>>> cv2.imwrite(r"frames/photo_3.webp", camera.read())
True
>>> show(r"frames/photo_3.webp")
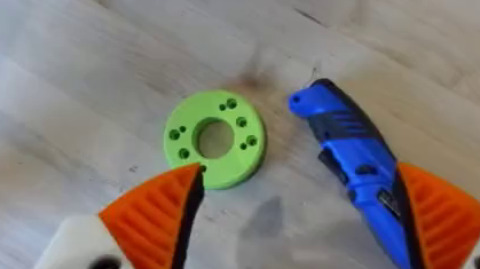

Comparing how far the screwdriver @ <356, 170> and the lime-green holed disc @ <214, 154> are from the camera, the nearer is the screwdriver.
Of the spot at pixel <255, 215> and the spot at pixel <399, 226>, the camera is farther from the spot at pixel <255, 215>.
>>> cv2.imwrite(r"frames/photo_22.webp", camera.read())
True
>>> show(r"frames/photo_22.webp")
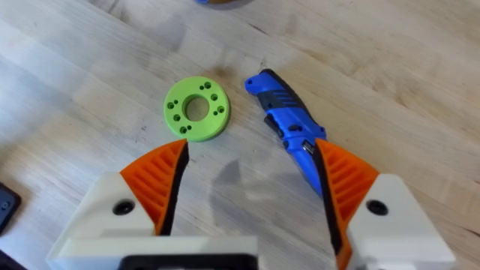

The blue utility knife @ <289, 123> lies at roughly 33.3 centimeters from the camera.
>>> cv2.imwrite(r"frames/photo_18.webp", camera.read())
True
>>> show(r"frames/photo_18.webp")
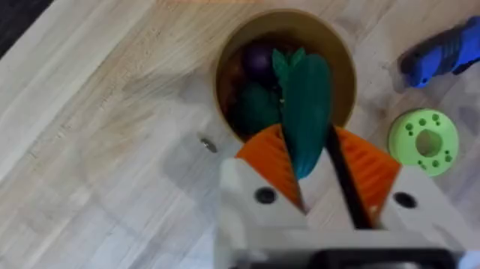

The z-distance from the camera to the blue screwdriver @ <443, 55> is 33.1 centimeters.
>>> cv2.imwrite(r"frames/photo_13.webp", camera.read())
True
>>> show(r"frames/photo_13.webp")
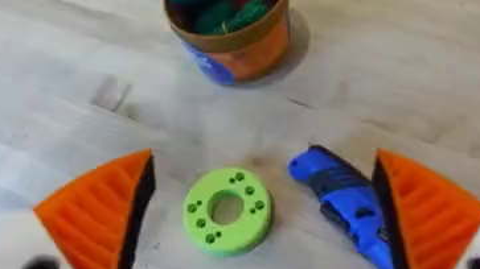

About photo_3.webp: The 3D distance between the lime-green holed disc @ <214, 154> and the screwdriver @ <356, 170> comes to 12.8 centimeters.
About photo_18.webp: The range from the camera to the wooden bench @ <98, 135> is 33.2 centimeters.
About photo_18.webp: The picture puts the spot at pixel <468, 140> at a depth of 38.0 centimeters.
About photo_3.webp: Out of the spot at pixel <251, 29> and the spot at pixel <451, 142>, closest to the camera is the spot at pixel <451, 142>.
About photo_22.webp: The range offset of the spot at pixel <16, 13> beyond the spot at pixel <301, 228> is 7.0 centimeters.
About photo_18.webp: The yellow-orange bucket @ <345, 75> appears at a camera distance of 27.6 centimeters.
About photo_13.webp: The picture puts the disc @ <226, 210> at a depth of 48.8 centimeters.
